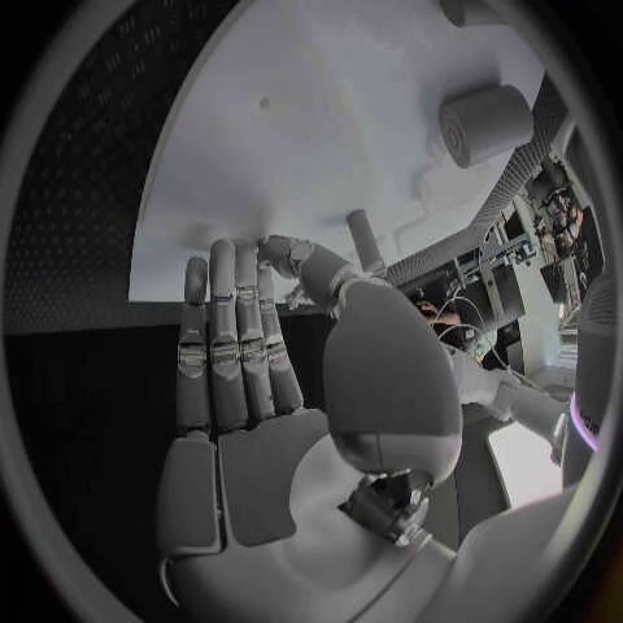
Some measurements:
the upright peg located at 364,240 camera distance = 11.8 centimetres.
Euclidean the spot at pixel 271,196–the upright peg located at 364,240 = 6.8 centimetres.
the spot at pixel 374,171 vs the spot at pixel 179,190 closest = The spot at pixel 179,190.
